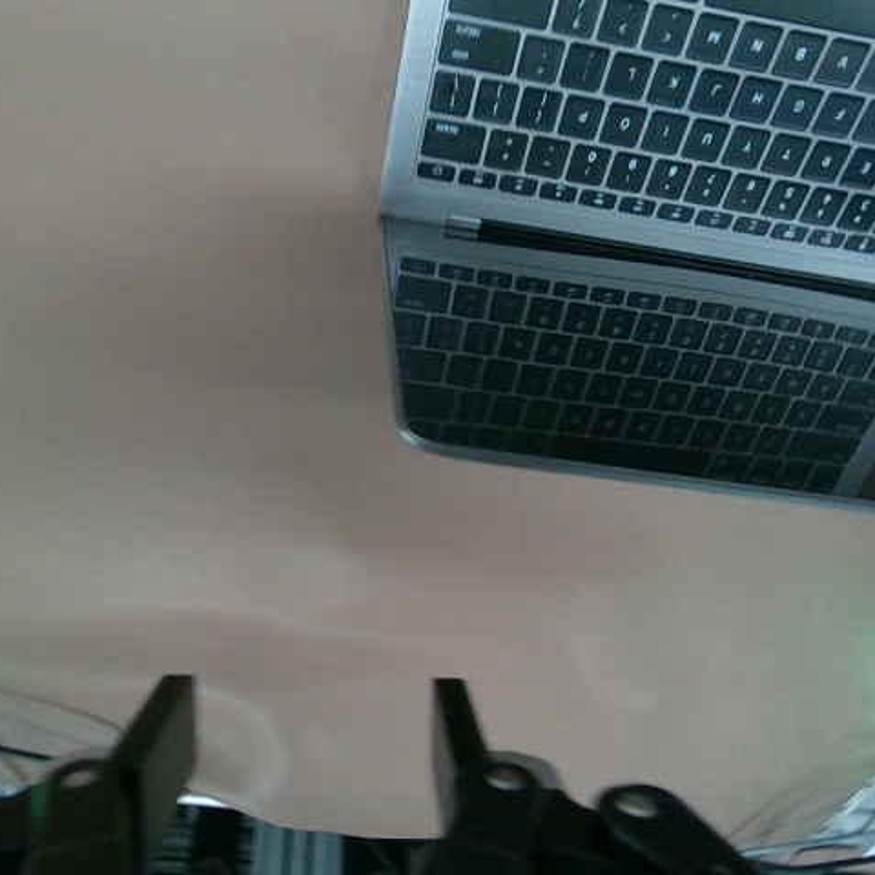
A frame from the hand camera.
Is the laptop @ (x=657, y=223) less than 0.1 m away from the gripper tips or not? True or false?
false

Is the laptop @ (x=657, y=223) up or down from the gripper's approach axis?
up

